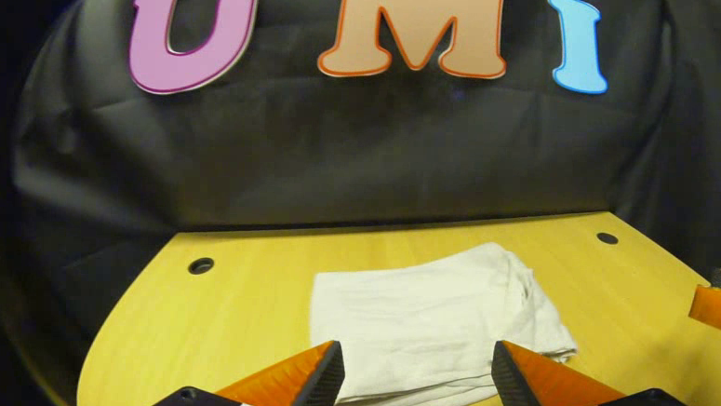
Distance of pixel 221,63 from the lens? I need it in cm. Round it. Approximately 39 centimeters.
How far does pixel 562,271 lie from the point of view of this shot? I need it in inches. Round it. Around 15 inches.
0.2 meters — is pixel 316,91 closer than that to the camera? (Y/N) N
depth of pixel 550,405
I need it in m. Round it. Looks like 0.06 meters.
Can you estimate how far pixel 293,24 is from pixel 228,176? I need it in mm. approx 309 millimeters
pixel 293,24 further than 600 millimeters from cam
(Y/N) N
